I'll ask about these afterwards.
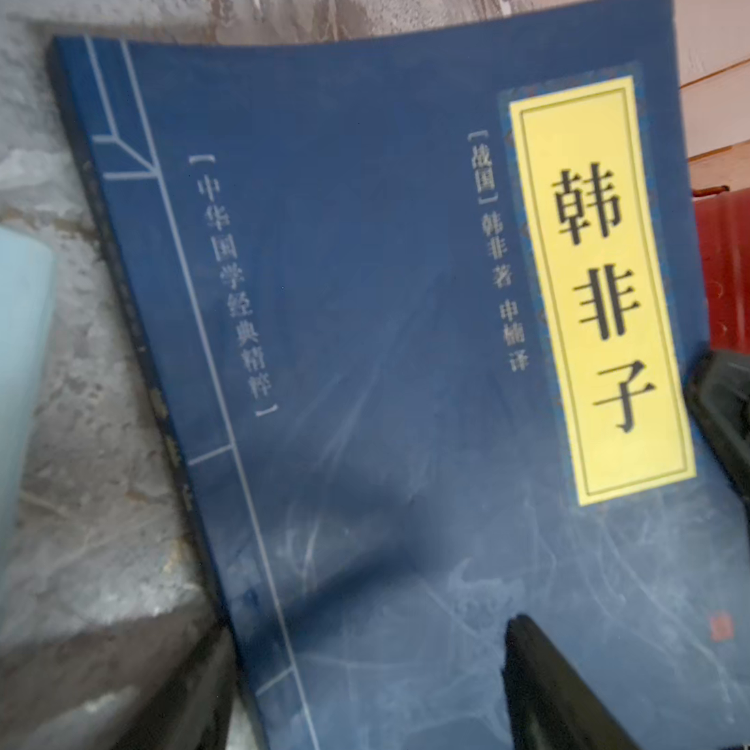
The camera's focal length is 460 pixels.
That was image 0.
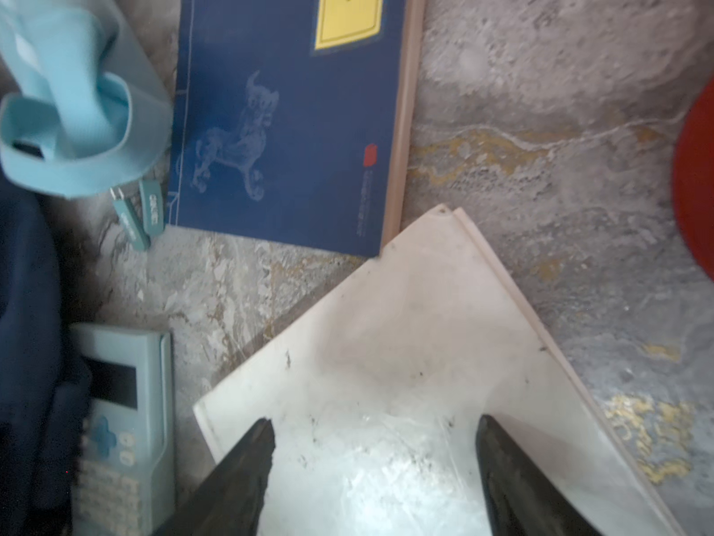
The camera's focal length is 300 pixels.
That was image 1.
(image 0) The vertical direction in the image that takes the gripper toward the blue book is up.
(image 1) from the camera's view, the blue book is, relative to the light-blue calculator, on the right.
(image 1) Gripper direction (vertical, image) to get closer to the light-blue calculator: down.
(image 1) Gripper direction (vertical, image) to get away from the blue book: down.
